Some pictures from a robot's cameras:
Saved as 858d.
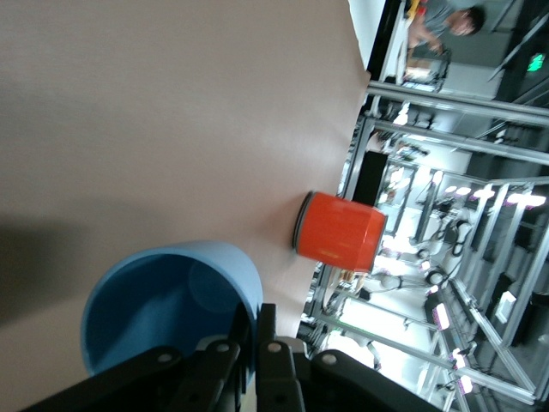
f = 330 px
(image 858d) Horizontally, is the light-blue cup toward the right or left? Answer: left
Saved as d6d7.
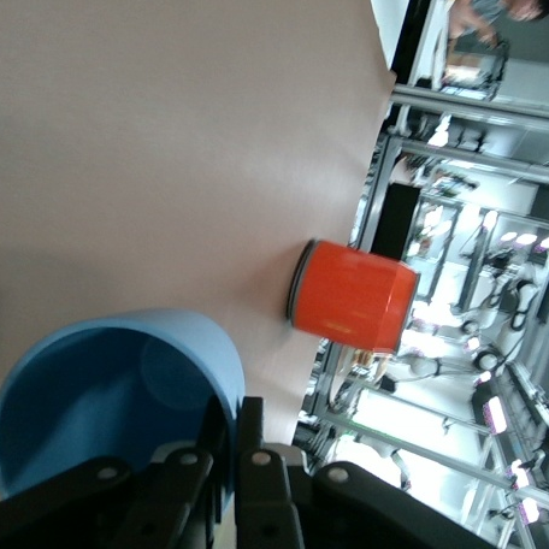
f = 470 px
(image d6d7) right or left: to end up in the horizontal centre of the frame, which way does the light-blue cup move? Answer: right
